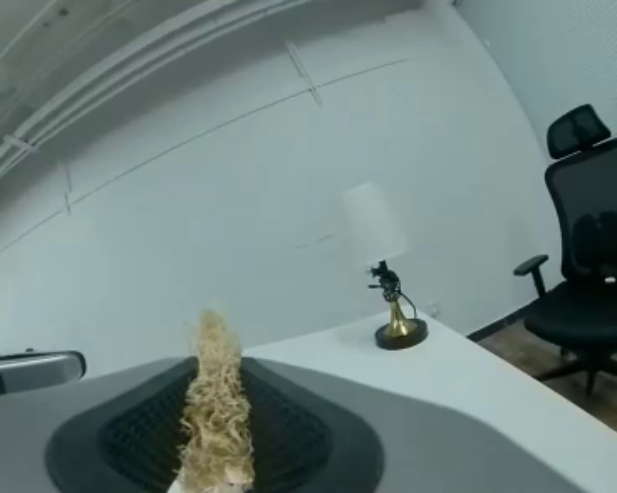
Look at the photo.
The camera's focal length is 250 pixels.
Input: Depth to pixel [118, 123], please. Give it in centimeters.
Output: It's about 178.5cm away.
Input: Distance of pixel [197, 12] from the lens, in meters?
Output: Approximately 1.232m.
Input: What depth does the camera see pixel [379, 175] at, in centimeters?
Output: I'd estimate 183.1cm.
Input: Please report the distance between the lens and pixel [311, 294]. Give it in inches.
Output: Roughly 70.7in.
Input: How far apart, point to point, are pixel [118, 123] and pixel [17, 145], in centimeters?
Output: My estimate is 105.6cm.
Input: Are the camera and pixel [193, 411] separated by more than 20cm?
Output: no
